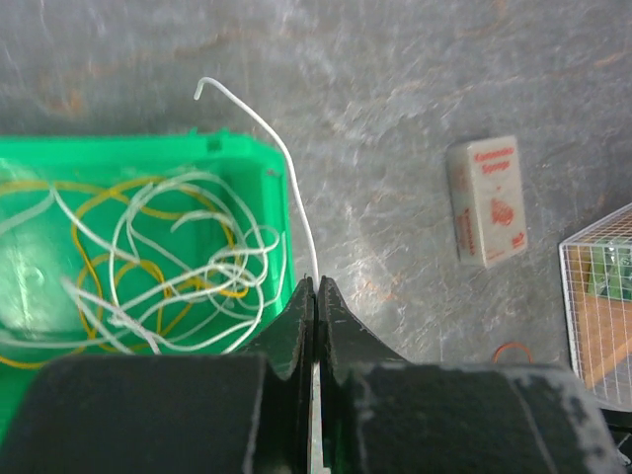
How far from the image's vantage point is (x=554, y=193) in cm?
43.9

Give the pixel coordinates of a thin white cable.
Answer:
(291, 171)

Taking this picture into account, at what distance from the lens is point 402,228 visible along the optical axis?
0.329 metres

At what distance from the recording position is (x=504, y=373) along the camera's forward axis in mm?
33

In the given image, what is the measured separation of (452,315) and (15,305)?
13.03 inches

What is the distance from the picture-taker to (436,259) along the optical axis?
0.351 meters

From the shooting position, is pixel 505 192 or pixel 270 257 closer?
pixel 270 257

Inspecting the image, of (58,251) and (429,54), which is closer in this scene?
(58,251)

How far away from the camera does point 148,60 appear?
0.226 m

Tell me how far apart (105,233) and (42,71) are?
9.0cm

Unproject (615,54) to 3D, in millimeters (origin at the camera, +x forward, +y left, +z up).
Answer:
(490, -375, 234)

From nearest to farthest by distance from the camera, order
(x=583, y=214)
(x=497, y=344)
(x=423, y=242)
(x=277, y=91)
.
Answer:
(x=277, y=91) → (x=423, y=242) → (x=497, y=344) → (x=583, y=214)

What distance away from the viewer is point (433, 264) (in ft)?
1.147

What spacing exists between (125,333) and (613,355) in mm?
548

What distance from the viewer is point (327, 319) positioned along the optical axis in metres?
0.101

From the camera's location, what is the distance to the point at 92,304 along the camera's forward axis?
0.213 metres

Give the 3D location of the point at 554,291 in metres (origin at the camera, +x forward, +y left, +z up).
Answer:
(0.450, -0.272, -0.063)

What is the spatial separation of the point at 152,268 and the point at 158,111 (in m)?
0.094
